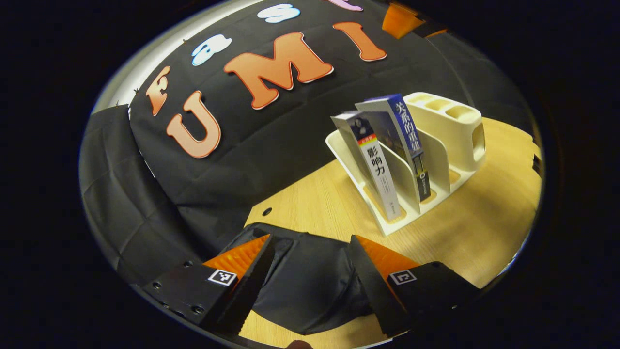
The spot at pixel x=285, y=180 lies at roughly 58.1 cm from the camera.
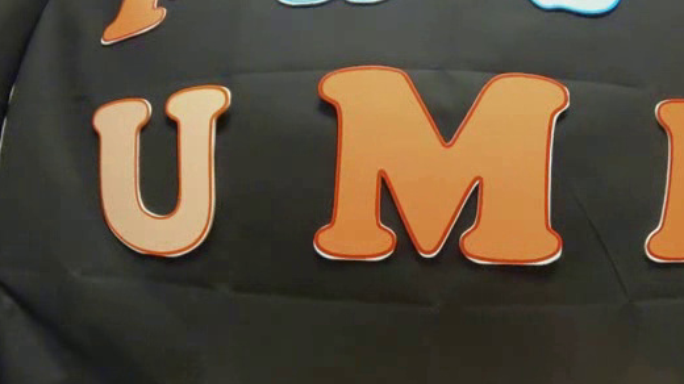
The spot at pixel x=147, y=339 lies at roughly 41.1 cm from the camera.
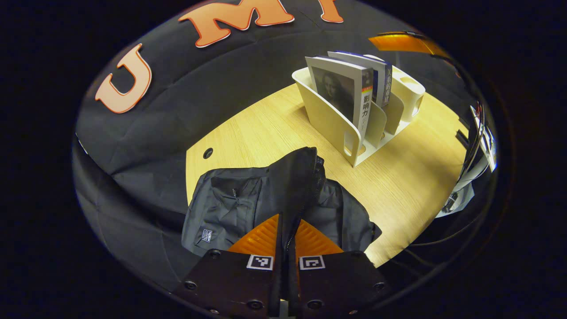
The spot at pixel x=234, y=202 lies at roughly 29.0 cm from the camera.
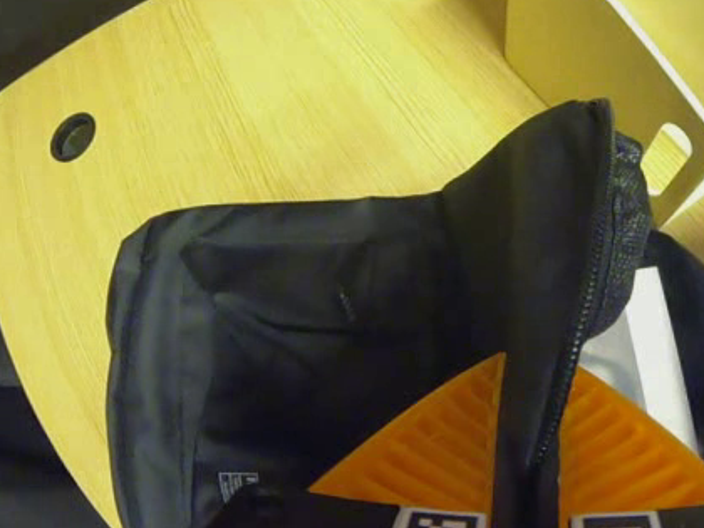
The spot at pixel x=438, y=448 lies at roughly 10.5 cm from the camera.
